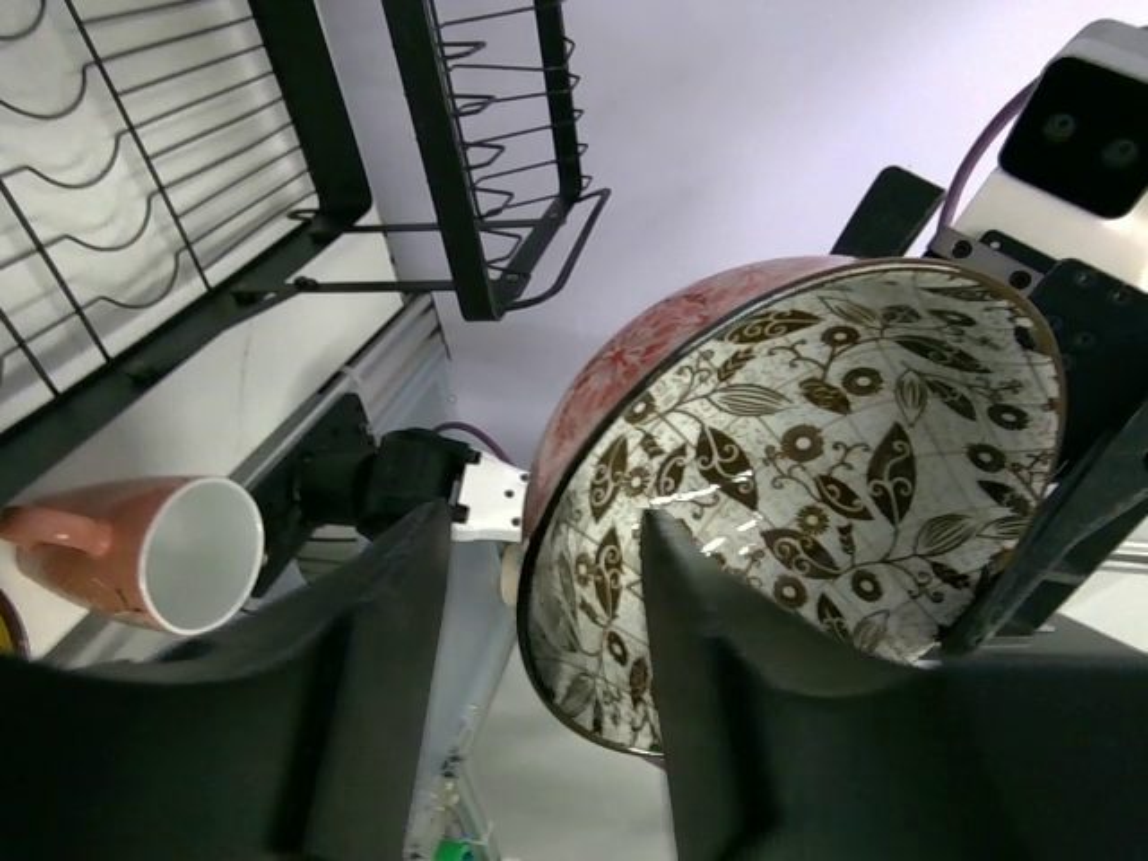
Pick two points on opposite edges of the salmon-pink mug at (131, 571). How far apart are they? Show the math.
Real span ~ 7.1 cm
Edge pixels: (131, 481), (131, 623)
Span in the image = 623 - 481 = 142 px
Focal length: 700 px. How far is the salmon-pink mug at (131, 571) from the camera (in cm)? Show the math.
Depth = focal length * real span / span in the image = 700 * 7.1 / 142 = 35.0 cm
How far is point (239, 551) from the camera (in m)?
0.399
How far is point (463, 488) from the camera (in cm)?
53.1
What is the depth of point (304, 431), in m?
0.581
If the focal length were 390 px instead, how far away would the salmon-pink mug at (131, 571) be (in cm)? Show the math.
Depth = focal length * real span / span in the image = 390 * 7.1 / 142 = 19.5 cm
